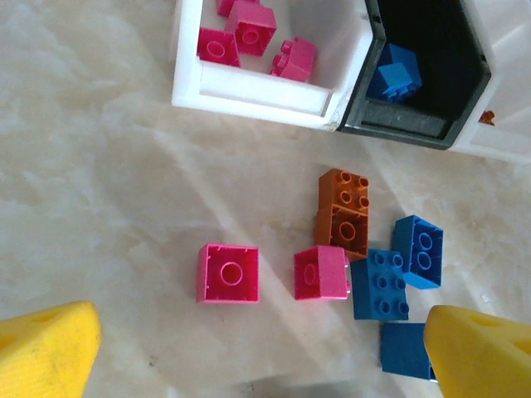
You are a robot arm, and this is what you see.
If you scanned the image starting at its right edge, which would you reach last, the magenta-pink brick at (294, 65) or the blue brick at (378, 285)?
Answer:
The magenta-pink brick
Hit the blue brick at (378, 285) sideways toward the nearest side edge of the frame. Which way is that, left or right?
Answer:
Right
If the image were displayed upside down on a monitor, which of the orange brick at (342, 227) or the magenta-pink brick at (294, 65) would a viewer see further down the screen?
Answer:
The magenta-pink brick
